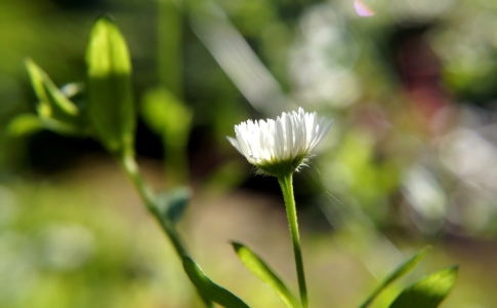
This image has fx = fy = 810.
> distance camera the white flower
12.1 centimeters
